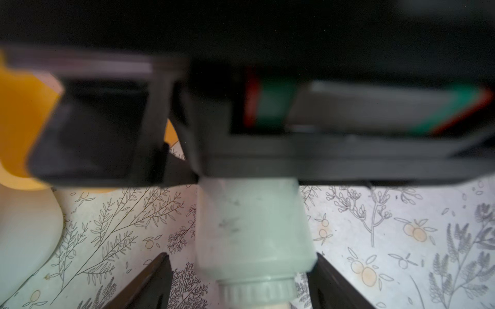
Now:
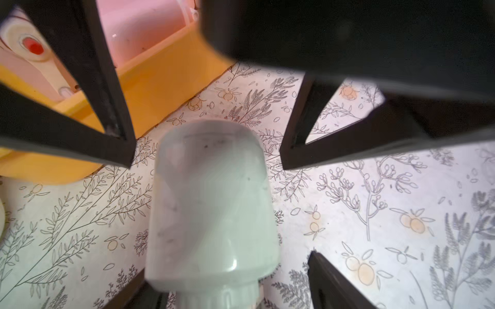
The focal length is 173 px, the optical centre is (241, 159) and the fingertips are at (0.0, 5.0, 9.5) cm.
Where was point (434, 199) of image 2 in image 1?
[438, 210]
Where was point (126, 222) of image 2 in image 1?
[159, 225]
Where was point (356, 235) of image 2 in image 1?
[361, 241]
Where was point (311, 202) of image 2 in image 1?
[320, 211]
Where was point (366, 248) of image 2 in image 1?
[370, 253]
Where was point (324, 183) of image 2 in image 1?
[333, 193]
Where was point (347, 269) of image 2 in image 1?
[352, 271]
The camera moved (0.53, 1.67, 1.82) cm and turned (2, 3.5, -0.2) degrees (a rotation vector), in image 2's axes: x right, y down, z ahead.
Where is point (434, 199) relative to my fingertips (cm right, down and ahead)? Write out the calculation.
Match in image 1: (438, 210)
Lens distortion: small
With the camera's turn undone = (438, 210) rotated by (-2, -3.5, 0.2) degrees = (417, 214)
Shift in x = 417 - 434 = -17 px
Pixels from centre = 417 - 241 = 176 px
Depth = (focal length · move right - pixels from centre · move ahead) / shift = (173 · 0.53 - 176 · 1.82) / (-17) = (91.69 - 320.32) / (-17) = -228.63 / (-17) = 13.4 cm
Right of the camera ≈ 15.1 cm
Down from the camera ≈ 2.9 cm
Offset = (right, down, depth) - fingertips = (15.1, 2.9, 13.4) - (0.0, 5.0, 9.5) = (15.1, -2.1, 3.9) cm
Between the fingers? no
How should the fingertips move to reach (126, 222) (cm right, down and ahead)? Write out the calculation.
Match in image 1: (159, 225)
Lens distortion: small
With the camera's turn undone = (159, 225) rotated by (-2, -3.5, 0.2) degrees = (144, 234)
Shift in x = 144 - 126 = 18 px
Pixels from centre = 144 - 241 = -97 px
Depth = (focal length · move right - pixels from centre · move ahead) / shift = (173 · 0.53 - (-97) · 1.82) / 18 = (91.69 - (-176.54)) / 18 = 268.23 / 18 = 14.9 cm
Right of the camera ≈ -9.9 cm
Down from the camera ≈ 5.1 cm
Offset = (right, down, depth) - fingertips = (-9.9, 5.1, 14.9) - (0.0, 5.0, 9.5) = (-9.9, 0.1, 5.4) cm
Between the fingers? no
